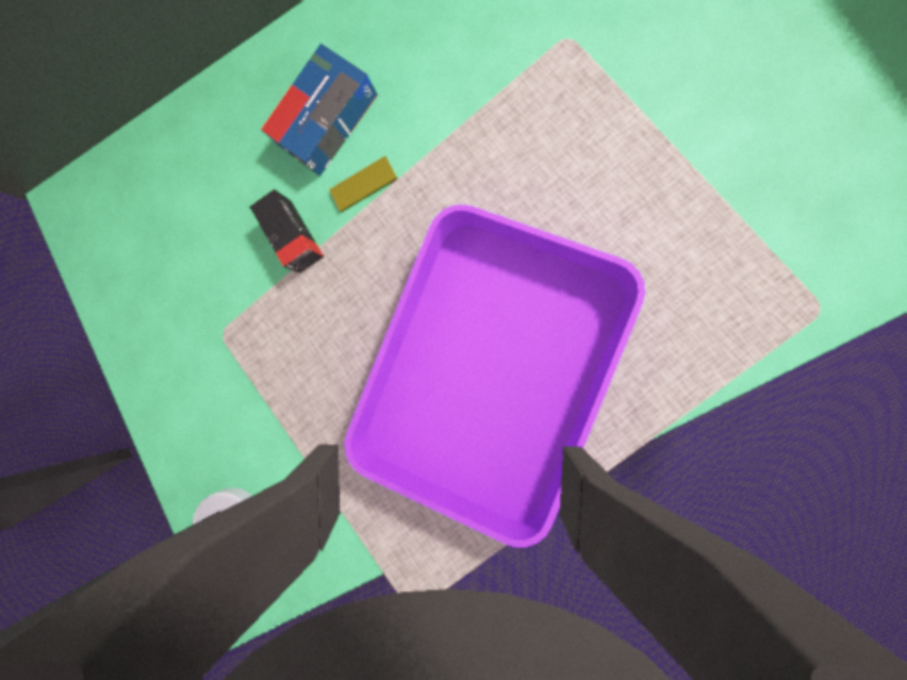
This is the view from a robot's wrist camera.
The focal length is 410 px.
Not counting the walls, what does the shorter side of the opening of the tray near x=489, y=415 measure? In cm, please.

about 23.3 centimetres

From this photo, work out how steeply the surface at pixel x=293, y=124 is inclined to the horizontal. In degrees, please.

about 0°

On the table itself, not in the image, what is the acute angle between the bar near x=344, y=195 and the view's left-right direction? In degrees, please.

about 28°

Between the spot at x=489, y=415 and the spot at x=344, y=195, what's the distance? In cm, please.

about 34.4 centimetres

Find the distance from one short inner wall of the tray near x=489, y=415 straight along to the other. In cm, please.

about 31.6 centimetres

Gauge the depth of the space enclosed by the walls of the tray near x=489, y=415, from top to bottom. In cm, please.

about 5.4 centimetres

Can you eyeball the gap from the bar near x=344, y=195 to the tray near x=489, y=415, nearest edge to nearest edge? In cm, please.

about 9.7 centimetres

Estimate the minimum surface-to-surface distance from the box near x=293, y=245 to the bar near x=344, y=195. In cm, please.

about 5.0 centimetres

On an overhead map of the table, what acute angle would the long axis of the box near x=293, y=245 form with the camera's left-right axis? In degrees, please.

about 58°

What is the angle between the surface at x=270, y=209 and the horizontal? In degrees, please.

about 0°

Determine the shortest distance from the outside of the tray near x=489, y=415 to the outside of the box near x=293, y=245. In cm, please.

about 13.8 centimetres

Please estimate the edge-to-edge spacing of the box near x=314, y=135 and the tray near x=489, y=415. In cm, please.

about 18.8 centimetres

